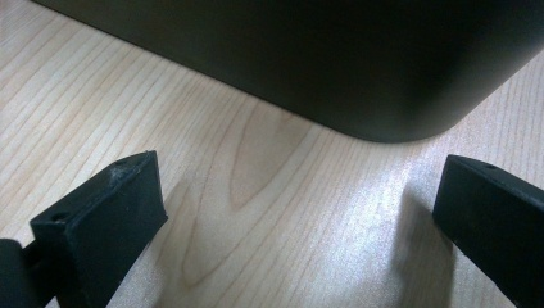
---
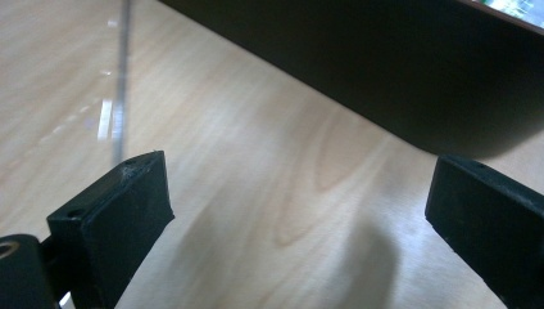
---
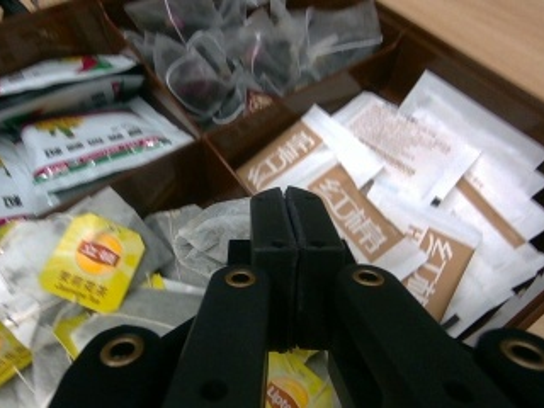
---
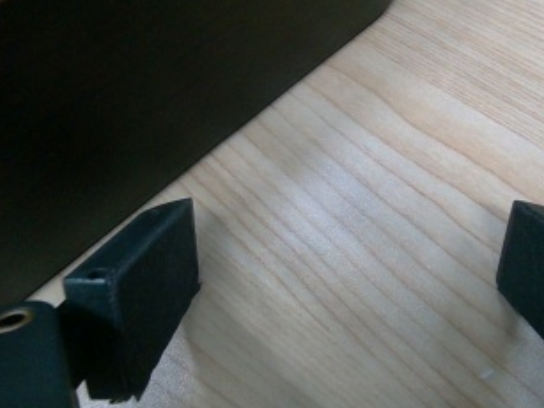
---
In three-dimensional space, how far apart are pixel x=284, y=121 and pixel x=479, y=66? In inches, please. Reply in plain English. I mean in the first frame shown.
My estimate is 2.5 in.
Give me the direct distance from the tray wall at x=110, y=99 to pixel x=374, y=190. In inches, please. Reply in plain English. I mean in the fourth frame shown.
Looks like 2.8 in.
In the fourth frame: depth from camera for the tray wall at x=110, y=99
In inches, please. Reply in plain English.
About 3.3 in from the camera.
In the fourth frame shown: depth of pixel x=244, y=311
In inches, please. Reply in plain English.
I'd estimate 3.9 in.
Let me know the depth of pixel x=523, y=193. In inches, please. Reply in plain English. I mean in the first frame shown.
About 2.3 in.
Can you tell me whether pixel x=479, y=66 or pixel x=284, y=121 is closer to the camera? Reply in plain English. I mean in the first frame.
Pretty sure it's pixel x=479, y=66.
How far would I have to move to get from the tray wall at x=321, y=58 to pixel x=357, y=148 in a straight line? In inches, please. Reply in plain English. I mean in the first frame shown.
Approximately 1.6 in.
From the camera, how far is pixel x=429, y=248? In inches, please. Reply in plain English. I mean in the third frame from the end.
It's 4.2 in away.
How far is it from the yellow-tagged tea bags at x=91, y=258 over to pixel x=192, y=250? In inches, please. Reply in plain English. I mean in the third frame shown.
Best guess: 1.5 in.
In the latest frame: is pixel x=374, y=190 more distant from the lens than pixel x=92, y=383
yep
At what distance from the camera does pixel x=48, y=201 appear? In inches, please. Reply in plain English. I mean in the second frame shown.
Its depth is about 4.4 in.
